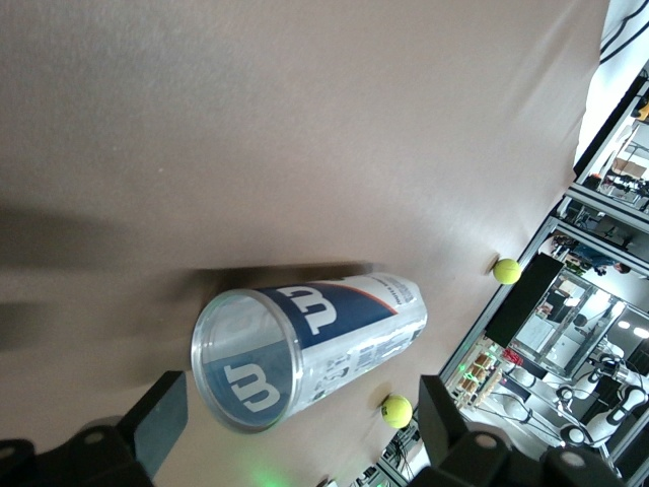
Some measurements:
| straight-line distance the surface at (402, 98) to the surface at (372, 312) | 14.4 centimeters |
| depth to the surface at (302, 210) | 24.1 centimeters |
| camera depth of the surface at (394, 208) | 34.4 centimeters |
